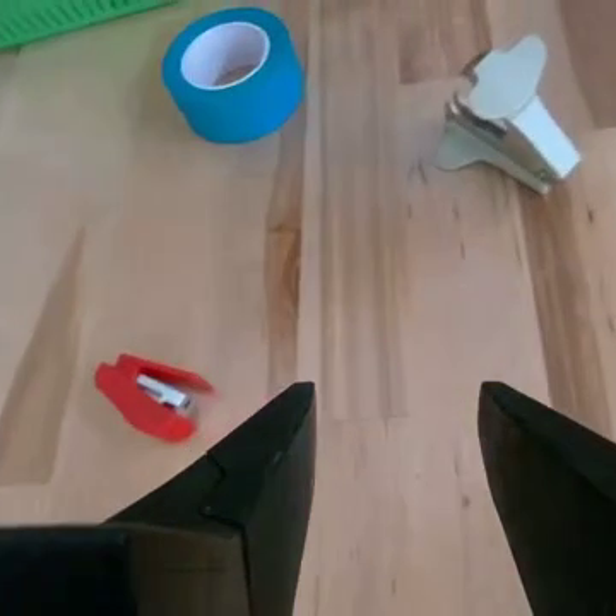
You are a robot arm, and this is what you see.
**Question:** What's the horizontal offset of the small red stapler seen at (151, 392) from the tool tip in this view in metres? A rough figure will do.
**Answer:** 0.08 to the left

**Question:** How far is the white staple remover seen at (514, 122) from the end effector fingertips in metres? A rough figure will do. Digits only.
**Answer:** 0.13

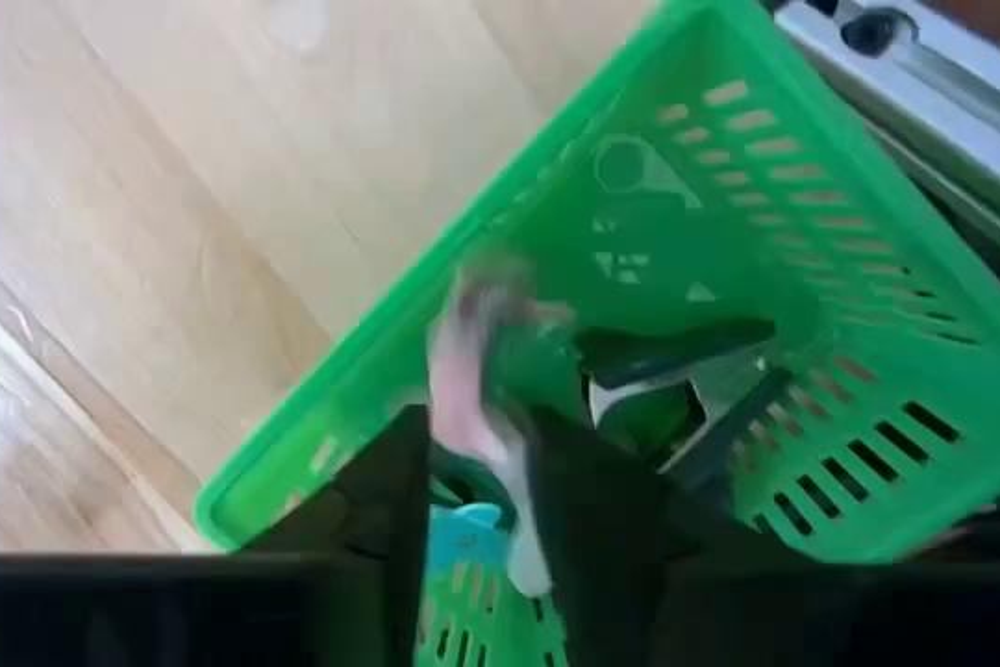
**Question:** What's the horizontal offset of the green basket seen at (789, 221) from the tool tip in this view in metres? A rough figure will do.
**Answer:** 0.07 to the right

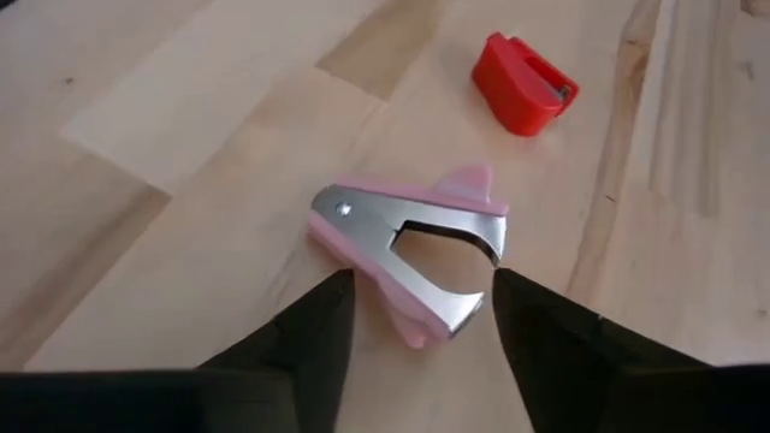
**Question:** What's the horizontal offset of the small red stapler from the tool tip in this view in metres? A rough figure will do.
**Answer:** 0.04 to the right

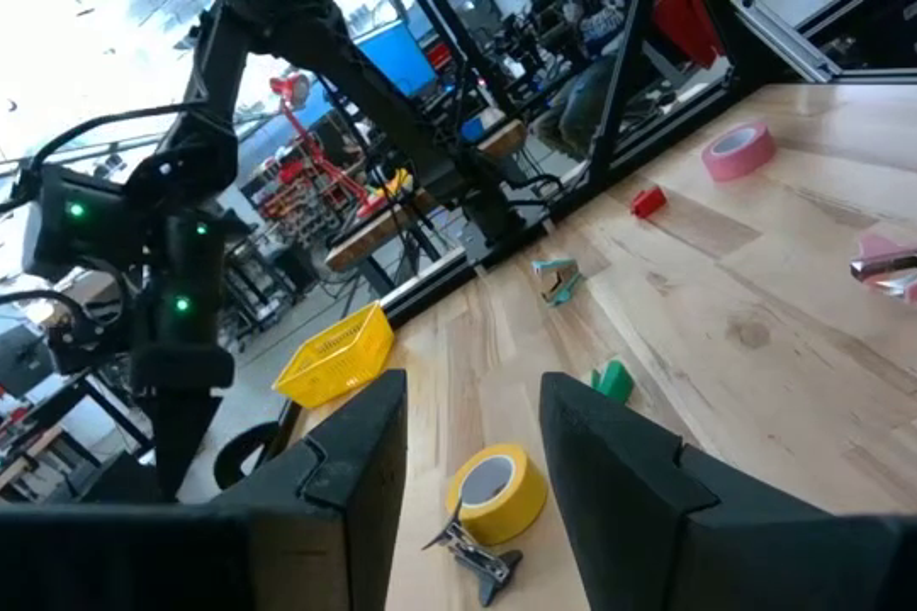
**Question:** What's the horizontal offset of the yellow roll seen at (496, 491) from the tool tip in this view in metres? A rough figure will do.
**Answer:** 0.03 to the right

